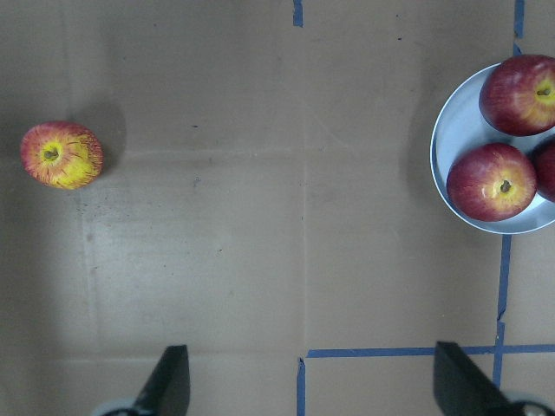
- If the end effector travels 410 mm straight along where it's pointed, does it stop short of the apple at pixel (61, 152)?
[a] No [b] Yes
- a
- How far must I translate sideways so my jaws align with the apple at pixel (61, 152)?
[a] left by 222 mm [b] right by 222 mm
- a
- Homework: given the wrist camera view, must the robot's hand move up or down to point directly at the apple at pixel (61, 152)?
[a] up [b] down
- a
